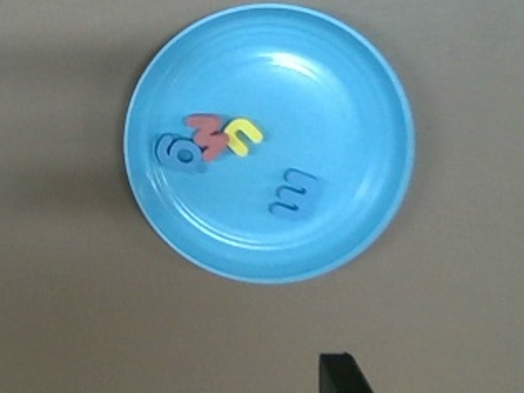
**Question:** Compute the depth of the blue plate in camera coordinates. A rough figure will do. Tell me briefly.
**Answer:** Depth: 46 centimetres.

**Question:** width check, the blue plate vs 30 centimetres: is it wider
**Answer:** No.

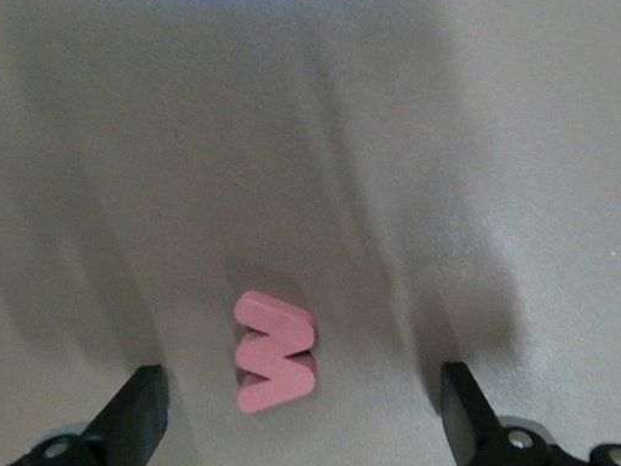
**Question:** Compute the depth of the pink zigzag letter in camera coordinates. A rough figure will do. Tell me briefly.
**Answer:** Depth: 14 centimetres.

